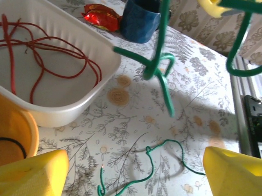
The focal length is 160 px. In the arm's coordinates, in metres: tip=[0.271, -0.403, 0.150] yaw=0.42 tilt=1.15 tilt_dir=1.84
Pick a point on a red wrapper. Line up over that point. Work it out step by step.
Red wrapper: pixel (101, 16)
Where the gripper would land: (100, 191)
Offset right in the image ~ -0.046 m
Offset up in the image ~ 0.334 m
Image right, in the arm's axes = (cos(yaw), sin(yaw)) = (cos(0.42), sin(0.42)) = (0.913, 0.408)
Image up, in the arm's axes = (-sin(yaw), cos(yaw)) = (-0.408, 0.913)
Move = offset right * image right + offset up * image up = -0.046 * (0.913, 0.408) + 0.334 * (-0.408, 0.913) = (-0.178, 0.286) m
New position = tip + move = (0.271, -0.403) + (-0.178, 0.286) = (0.093, -0.117) m
Distance to move = sqrt((-0.178)**2 + 0.286**2) = 0.337 m
Lined up before moving (within 0.02 m)? 0.337 >= 0.02, so no
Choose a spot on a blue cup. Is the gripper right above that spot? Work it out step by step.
Blue cup: pixel (141, 22)
Where the gripper would land: (100, 191)
Offset right in the image ~ 0.039 m
Offset up in the image ~ 0.308 m
Image right, in the arm's axes = (cos(yaw), sin(yaw)) = (cos(0.42), sin(0.42)) = (0.913, 0.408)
Image up, in the arm's axes = (-sin(yaw), cos(yaw)) = (-0.408, 0.913)
Move = offset right * image right + offset up * image up = 0.039 * (0.913, 0.408) + 0.308 * (-0.408, 0.913) = (-0.090, 0.297) m
New position = tip + move = (0.271, -0.403) + (-0.090, 0.297) = (0.181, -0.106) m
Distance to move = sqrt((-0.090)**2 + 0.297**2) = 0.310 m
Lined up (within 0.02 m)? 0.310 >= 0.02, so no
